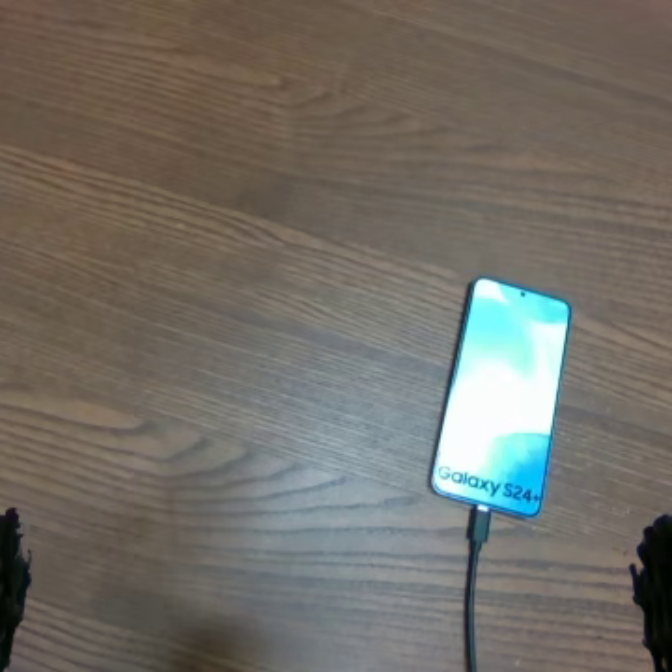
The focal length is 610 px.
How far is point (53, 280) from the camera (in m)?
0.413
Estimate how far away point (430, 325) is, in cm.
43.3
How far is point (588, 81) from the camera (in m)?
0.508
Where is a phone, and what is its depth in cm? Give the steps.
Pixel: (506, 379)
Opposite edges: (484, 504), (526, 290)
Apparent span = √((526 − 484)² + (504 − 290)²) = 218 px
Physical span ≈ 15.4 cm
Depth = focal length × physical span ÷ apparent span = 610 × 15.4 ÷ 218 = 43.1 cm
